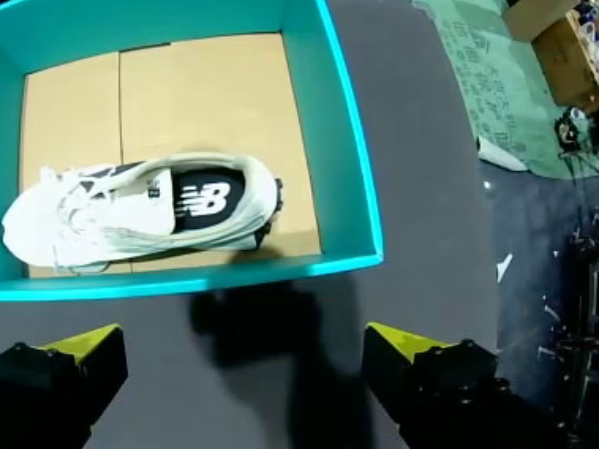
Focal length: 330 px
point (361, 241) depth estimate ... 26.8 centimeters.
point (179, 441) depth estimate ... 32.2 centimeters.
point (354, 64) depth estimate ... 41.5 centimeters.
point (146, 204) depth estimate ... 25.4 centimeters.
point (278, 233) depth estimate ... 36.8 centimeters.
point (384, 266) depth estimate ... 39.8 centimeters.
